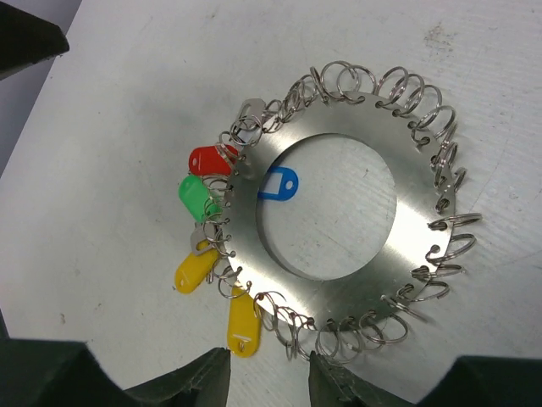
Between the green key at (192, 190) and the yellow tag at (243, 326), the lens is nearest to the yellow tag.
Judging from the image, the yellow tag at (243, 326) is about 3.5 centimetres long.
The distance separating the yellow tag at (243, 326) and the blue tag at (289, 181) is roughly 9.1 centimetres.
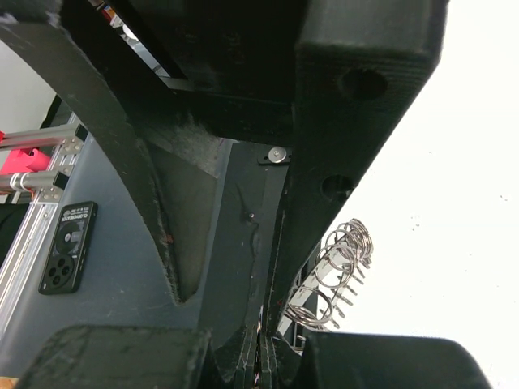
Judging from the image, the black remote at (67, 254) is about 16.4 centimetres long.
